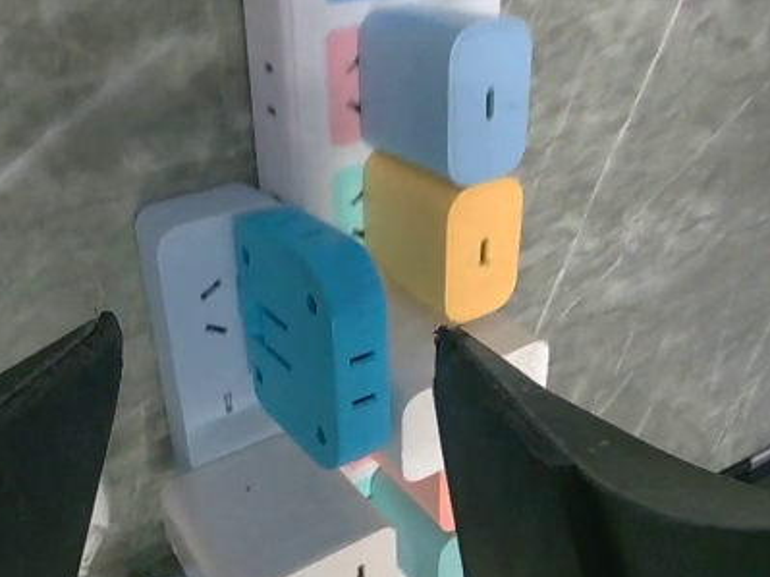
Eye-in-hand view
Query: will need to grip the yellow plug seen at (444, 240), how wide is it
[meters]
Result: 0.047 m
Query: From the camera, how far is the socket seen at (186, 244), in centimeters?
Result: 21.8 cm
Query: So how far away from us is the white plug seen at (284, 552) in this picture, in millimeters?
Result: 214 mm
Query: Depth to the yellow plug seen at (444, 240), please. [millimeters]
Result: 207 mm
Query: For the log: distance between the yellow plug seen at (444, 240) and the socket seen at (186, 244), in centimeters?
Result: 7.3 cm
